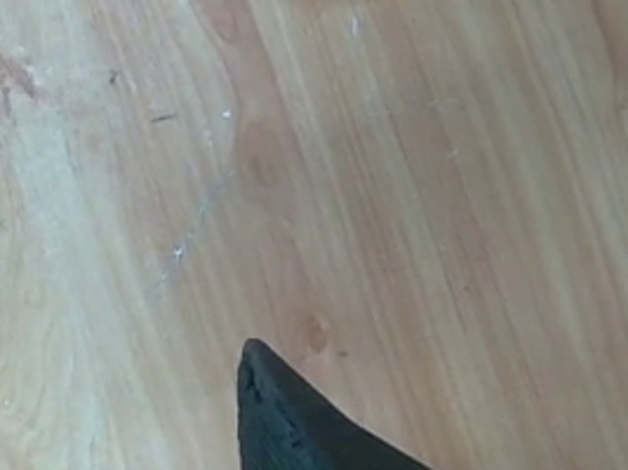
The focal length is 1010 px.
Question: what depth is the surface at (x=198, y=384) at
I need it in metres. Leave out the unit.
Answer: 0.27

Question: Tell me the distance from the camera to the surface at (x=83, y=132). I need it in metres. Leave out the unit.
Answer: 0.28

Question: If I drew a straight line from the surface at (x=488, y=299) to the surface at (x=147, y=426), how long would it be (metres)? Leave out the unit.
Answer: 0.10

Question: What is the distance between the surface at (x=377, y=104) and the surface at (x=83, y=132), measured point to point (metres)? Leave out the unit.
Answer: 0.08

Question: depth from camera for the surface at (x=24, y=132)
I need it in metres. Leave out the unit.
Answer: 0.28

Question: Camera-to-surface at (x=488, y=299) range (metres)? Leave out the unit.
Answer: 0.27

